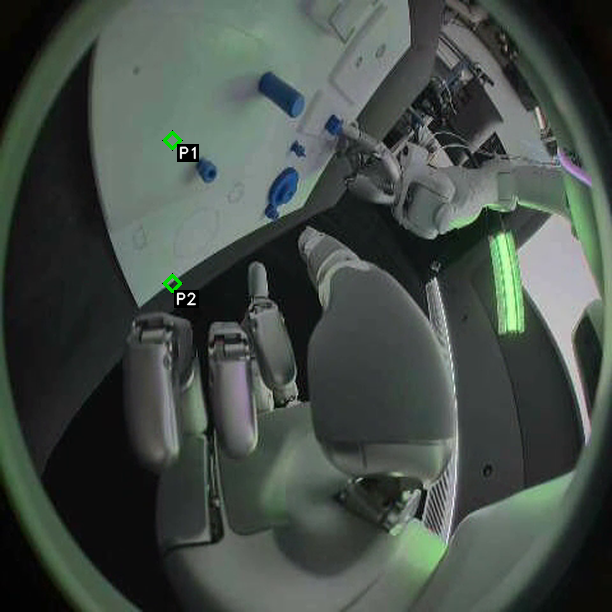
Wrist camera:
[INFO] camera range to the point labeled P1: 75mm
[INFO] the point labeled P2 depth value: 205mm
